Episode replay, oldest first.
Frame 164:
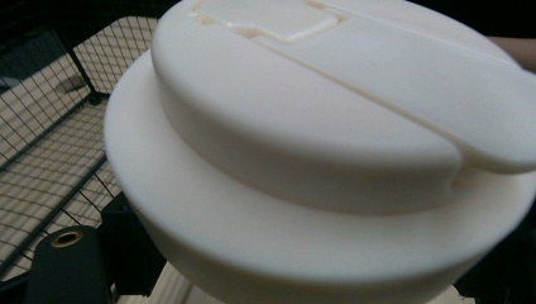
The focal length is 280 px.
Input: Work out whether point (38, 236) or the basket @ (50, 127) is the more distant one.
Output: The basket @ (50, 127)
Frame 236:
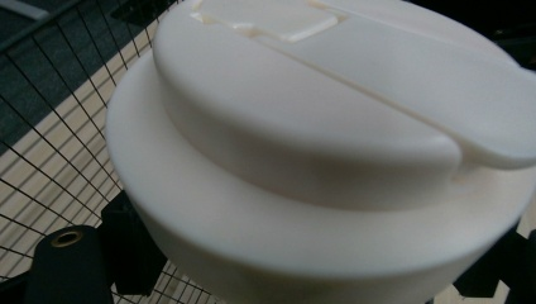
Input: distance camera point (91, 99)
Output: 31.4 cm
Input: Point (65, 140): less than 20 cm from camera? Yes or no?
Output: No
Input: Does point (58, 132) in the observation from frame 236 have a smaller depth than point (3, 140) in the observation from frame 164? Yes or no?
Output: Yes
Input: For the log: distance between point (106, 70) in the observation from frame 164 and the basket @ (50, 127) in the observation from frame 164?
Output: 14.2 cm
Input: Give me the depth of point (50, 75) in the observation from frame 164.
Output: 44.0 cm
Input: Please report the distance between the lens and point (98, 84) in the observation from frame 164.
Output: 42.0 cm
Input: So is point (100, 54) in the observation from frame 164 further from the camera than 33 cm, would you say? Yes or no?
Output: Yes
